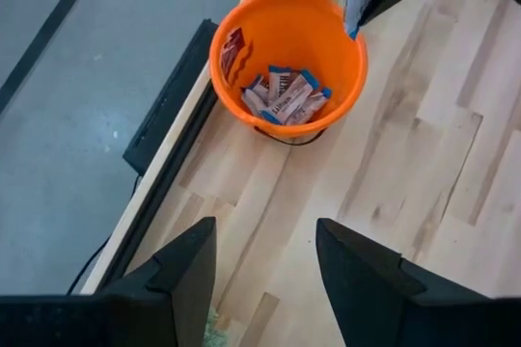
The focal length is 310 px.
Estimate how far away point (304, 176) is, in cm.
44.7
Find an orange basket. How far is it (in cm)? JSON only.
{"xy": [288, 30], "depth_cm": 39.1}
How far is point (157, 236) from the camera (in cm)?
44.2
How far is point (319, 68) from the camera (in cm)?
41.6
